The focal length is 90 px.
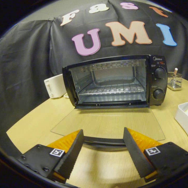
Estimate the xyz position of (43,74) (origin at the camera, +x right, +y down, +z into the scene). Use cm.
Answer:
(-58.4, -25.2, 83.4)

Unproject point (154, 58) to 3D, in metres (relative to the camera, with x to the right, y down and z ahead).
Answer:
(0.162, -0.119, 0.175)

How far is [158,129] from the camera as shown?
0.512 feet

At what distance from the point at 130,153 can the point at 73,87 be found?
276mm

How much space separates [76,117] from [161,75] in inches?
12.62

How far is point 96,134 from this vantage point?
20.1 centimetres

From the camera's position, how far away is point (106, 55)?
68.0 centimetres

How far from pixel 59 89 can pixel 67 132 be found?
39.2cm

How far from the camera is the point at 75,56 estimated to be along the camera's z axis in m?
0.786

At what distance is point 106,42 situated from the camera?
2.034 feet

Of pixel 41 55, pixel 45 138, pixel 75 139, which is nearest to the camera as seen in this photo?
pixel 75 139

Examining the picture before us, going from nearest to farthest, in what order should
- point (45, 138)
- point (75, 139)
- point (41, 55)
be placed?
point (75, 139) → point (45, 138) → point (41, 55)

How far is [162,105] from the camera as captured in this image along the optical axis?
24.0 cm

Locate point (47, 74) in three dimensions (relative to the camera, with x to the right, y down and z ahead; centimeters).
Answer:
(-55.4, -26.9, 87.6)

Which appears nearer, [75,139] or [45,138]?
[75,139]

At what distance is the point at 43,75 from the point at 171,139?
1.113m

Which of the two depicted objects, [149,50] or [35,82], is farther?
[35,82]

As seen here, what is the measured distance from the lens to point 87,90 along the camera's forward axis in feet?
1.251

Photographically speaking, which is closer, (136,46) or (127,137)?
(127,137)

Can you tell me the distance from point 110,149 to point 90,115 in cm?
17.2

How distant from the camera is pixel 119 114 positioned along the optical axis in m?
0.263

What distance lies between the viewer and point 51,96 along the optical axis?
1.815 feet

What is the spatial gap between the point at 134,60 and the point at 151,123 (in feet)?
0.704
